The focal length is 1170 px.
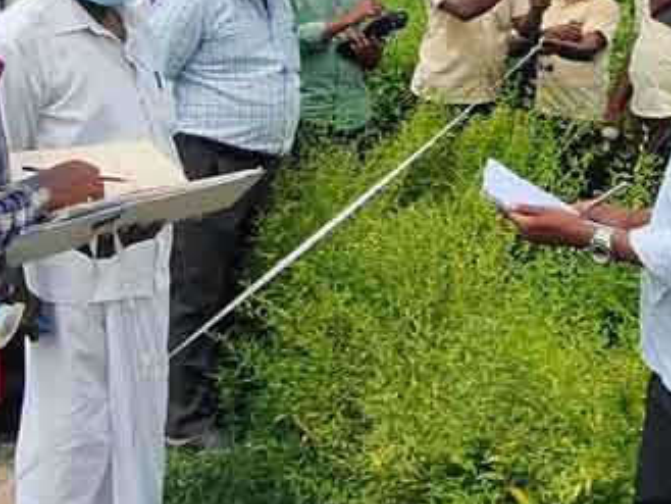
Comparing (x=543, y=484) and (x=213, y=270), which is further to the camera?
(x=213, y=270)

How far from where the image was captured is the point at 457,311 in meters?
3.66

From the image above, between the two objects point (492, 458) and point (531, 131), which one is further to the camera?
point (531, 131)

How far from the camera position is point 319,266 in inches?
163

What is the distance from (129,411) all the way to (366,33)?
2520 mm

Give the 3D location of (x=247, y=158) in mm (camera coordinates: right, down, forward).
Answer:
(-313, -336, 4263)

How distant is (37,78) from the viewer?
3004mm

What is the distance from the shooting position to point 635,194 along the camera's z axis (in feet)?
15.1

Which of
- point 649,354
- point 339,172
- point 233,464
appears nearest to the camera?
point 649,354

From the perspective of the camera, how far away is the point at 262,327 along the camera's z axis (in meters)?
4.22

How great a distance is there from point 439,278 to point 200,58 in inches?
45.6

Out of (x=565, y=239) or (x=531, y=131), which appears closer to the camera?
(x=565, y=239)

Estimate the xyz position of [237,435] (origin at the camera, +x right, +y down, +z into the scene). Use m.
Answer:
(-0.34, 0.64, 4.04)

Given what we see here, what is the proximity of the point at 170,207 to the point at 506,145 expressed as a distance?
288 cm

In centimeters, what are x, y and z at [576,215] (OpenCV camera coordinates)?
(52, -8, 250)

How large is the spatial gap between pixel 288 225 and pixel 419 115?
4.18 ft

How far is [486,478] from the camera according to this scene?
2.86 metres

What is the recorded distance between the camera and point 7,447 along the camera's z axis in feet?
14.1

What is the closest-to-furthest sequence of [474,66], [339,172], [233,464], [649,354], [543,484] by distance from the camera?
[649,354] → [543,484] → [233,464] → [339,172] → [474,66]

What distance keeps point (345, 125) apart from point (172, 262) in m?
1.32

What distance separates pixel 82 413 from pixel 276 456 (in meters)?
0.75

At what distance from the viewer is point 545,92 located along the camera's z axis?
20.2 ft

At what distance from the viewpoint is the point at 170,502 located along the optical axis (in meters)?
3.70
